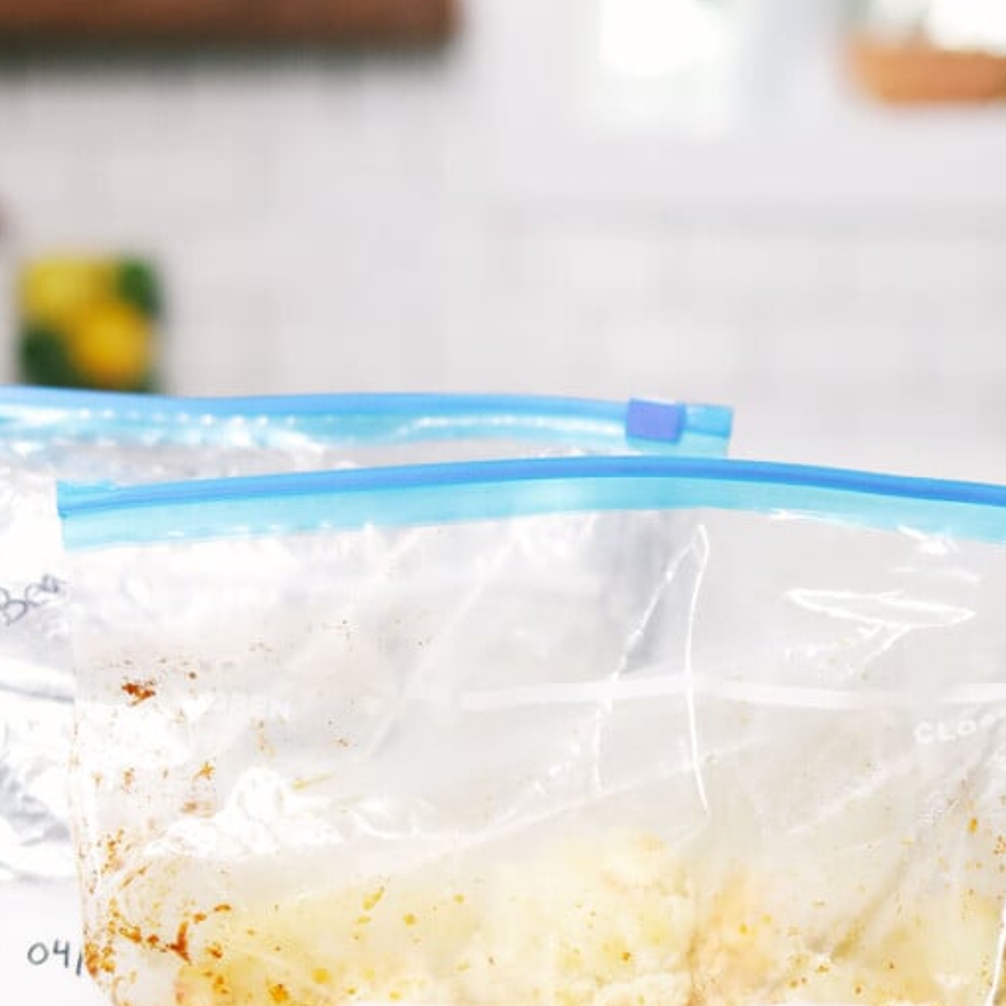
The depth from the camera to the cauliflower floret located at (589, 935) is 75.8 cm.
